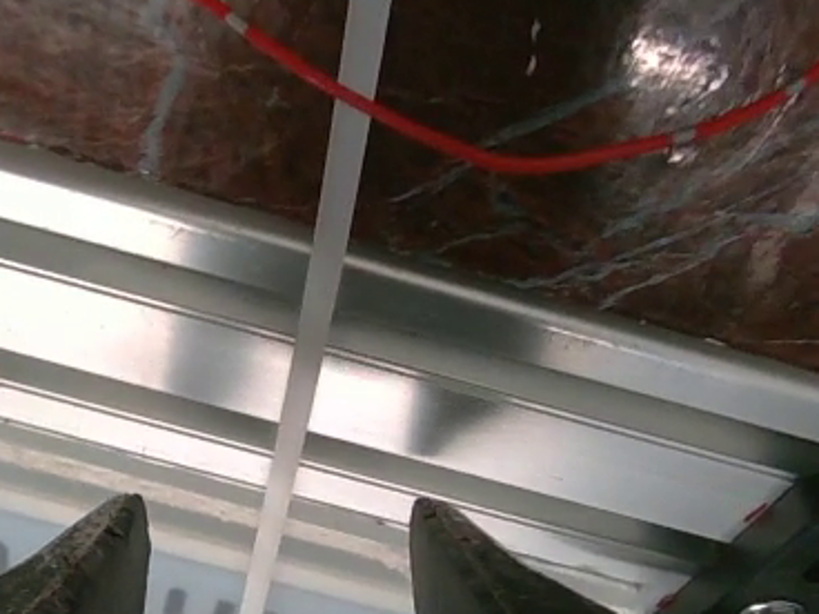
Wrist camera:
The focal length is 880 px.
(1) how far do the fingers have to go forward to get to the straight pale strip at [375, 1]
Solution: 2.5 centimeters ahead.
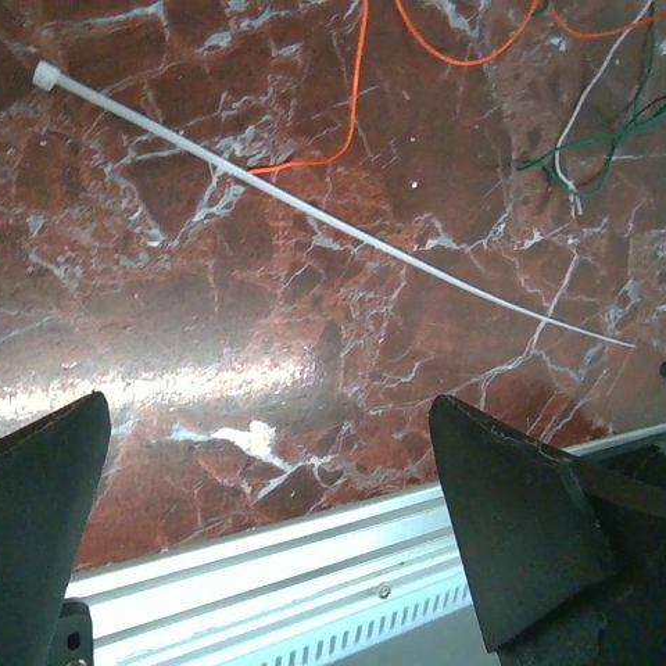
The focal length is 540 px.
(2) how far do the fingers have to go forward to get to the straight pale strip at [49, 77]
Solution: 13.0 centimeters ahead.
